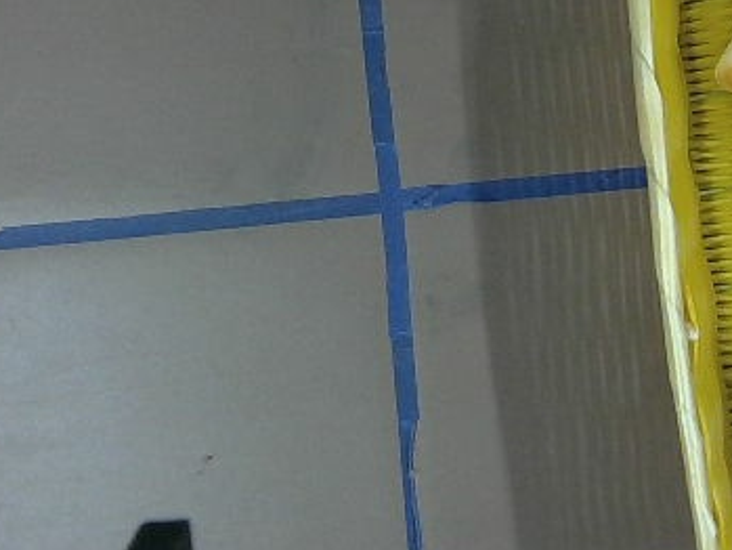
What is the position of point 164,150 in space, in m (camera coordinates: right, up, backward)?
(-0.089, 0.055, -0.432)

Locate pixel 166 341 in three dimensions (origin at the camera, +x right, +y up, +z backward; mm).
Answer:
(-89, -29, -444)

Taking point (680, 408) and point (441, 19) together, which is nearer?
point (680, 408)

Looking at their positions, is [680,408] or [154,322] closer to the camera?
[680,408]

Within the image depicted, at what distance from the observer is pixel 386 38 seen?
424 millimetres

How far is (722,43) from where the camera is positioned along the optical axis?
16.43 inches

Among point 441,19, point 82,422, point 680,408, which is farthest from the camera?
point 82,422

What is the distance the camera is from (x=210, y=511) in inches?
17.94

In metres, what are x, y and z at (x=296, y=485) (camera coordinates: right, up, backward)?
(-0.031, -0.095, -0.454)

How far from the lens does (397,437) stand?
0.450 meters

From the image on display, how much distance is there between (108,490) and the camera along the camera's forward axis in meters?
0.455

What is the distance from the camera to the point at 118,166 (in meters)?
0.433

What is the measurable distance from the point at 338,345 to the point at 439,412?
0.055 metres

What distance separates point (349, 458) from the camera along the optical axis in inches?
17.78

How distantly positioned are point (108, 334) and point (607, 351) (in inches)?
8.84

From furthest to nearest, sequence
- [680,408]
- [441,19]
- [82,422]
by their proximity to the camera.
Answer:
[82,422] → [441,19] → [680,408]

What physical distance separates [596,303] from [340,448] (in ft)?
0.437

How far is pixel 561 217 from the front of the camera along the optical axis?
1.426ft

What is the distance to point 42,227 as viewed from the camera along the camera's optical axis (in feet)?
1.435

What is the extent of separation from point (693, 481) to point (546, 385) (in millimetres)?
85

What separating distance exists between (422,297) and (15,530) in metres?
0.211

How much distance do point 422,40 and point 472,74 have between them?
1.06 inches
